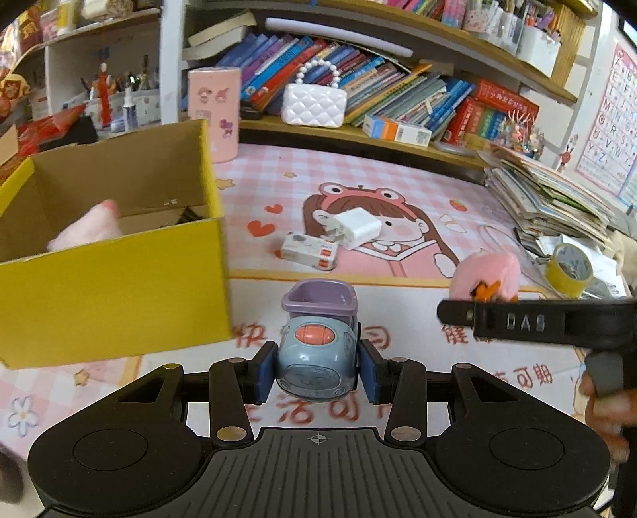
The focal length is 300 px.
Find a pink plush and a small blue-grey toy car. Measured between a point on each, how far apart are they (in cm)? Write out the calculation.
Pink plush: pixel (86, 231), depth ≈ 18.3 cm
Small blue-grey toy car: pixel (317, 355), depth ≈ 11.8 cm
Gap across the image ≈ 19.9 cm
Depth gap = 18.3 − 11.8 = 6.5 cm
Straight-line distance = √(gap across the image² + depth gap²) = √(19.9² + 6.5²) = 20.9 cm
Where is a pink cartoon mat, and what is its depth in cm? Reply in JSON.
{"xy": [398, 187], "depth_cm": 49.0}
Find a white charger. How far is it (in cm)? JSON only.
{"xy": [358, 228], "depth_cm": 32.9}
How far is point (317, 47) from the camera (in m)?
0.48
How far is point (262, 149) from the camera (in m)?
0.52
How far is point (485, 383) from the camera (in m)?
0.08
